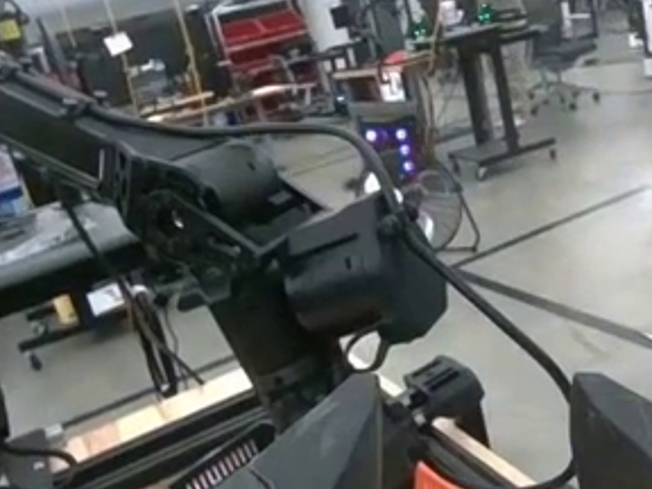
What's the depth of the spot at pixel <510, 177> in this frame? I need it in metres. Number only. 4.818
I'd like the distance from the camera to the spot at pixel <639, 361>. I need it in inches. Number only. 91.0
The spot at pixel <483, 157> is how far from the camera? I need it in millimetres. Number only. 4810
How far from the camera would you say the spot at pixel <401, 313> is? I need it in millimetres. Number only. 365
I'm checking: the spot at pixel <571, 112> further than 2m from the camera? Yes
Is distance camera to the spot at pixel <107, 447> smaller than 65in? Yes
